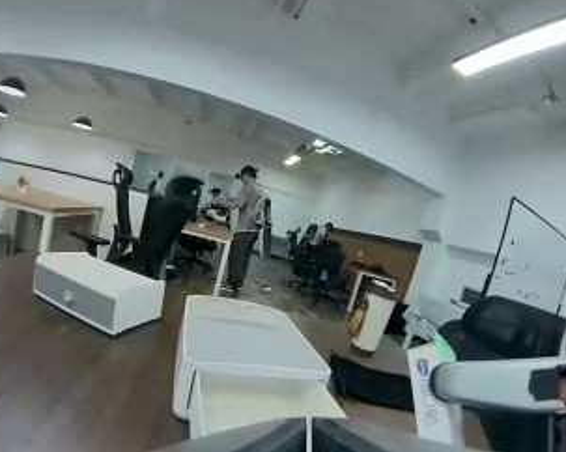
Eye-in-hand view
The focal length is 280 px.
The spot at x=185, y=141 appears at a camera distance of 15.6 ft.
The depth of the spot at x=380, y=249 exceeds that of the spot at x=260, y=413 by 13.7 ft.
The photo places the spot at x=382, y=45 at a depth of 10.1 ft.
